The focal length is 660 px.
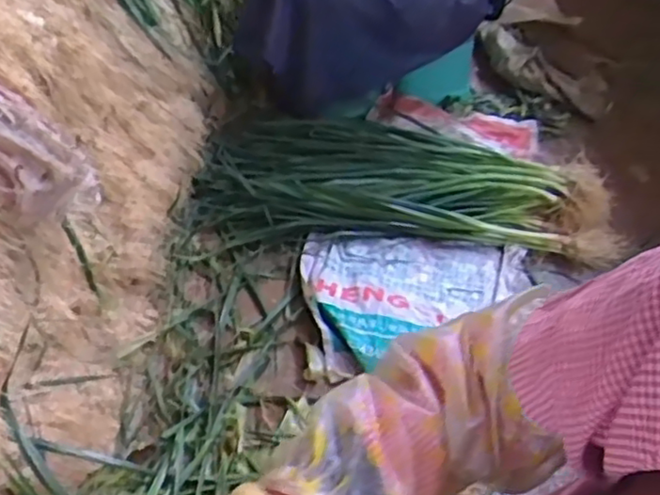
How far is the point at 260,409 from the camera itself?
1.04m

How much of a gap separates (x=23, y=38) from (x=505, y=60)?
132.5 centimetres

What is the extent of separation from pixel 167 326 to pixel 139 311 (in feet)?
0.18

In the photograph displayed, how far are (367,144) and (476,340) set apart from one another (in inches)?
40.73

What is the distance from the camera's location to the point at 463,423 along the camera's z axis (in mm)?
432

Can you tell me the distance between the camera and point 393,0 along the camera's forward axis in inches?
58.10

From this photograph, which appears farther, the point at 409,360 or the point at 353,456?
the point at 409,360

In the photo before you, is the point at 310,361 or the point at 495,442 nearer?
the point at 495,442

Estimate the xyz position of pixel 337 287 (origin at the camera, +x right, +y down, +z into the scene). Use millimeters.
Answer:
(15, 73, 1206)

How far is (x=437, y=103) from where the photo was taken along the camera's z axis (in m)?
1.73

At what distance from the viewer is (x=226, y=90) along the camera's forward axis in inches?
62.13

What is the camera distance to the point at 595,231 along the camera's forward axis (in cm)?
135.9

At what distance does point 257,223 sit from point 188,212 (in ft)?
0.46

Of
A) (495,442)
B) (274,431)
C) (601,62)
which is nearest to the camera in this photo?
(495,442)

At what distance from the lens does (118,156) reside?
44.07 inches

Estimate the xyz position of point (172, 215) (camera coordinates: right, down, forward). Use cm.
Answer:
(-29.8, -6.0, 125.1)

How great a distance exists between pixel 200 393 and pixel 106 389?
14.5 cm

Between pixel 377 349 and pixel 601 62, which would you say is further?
pixel 601 62

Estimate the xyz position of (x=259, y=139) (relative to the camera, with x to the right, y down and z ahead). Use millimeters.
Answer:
(-160, -246, 1507)

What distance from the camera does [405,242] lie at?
4.359 feet

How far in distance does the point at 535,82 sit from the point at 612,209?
0.55m

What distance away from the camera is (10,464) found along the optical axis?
28.17 inches

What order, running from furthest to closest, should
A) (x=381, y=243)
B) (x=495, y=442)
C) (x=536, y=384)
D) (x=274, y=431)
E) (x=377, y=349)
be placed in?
(x=381, y=243), (x=377, y=349), (x=274, y=431), (x=495, y=442), (x=536, y=384)
